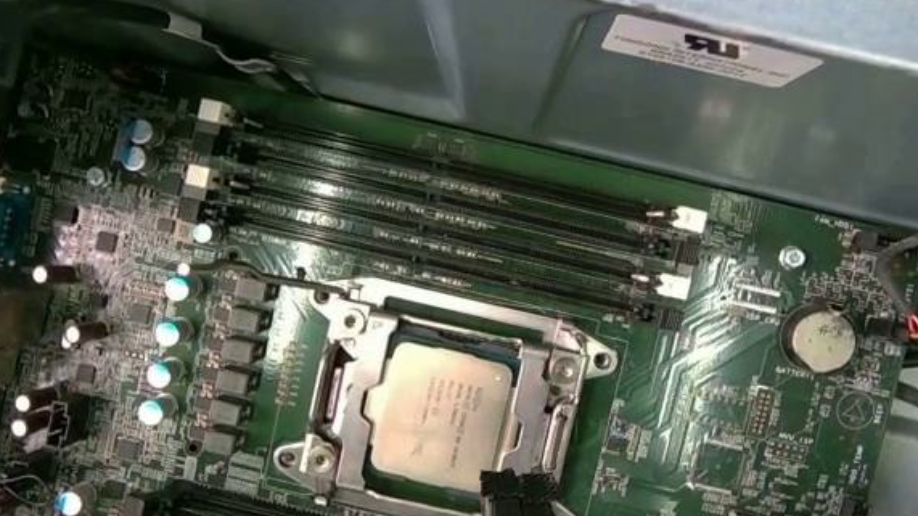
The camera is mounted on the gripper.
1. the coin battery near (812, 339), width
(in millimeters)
23mm
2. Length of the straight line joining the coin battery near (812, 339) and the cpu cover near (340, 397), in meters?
0.151m
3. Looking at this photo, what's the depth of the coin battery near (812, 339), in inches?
7.9in
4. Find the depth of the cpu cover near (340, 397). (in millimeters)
203mm
